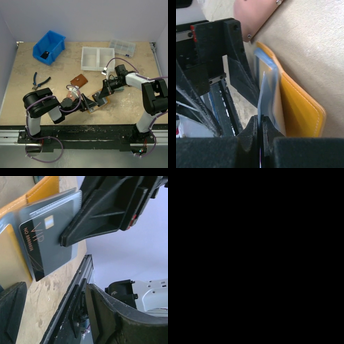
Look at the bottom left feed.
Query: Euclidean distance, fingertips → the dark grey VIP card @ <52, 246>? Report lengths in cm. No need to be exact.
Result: 4 cm
